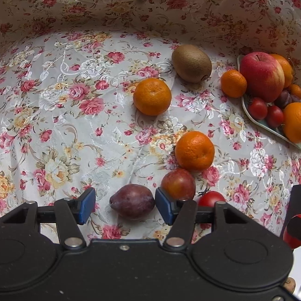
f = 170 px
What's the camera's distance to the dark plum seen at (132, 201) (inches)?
about 5.9 inches

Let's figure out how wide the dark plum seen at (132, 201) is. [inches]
about 1.5 inches

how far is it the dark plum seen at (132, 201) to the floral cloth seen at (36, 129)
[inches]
about 5.7 inches

